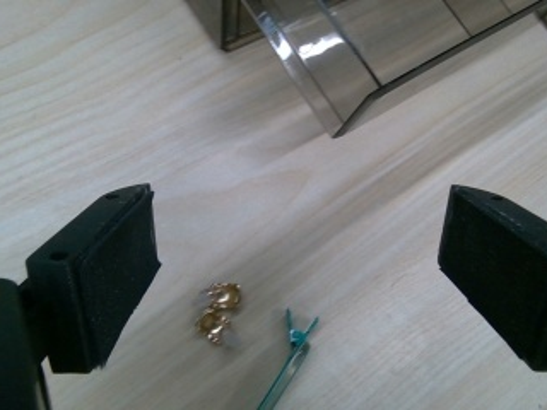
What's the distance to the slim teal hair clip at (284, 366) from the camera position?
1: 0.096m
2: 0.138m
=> 2
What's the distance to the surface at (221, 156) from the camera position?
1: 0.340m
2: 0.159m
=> 2
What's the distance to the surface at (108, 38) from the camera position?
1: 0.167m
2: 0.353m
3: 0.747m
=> 1
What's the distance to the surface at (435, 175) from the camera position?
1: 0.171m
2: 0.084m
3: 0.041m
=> 1
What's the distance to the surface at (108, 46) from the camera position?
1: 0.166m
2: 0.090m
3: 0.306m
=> 1
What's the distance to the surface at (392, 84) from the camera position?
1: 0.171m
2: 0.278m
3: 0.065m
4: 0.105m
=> 4
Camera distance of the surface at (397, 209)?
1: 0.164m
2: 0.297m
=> 1
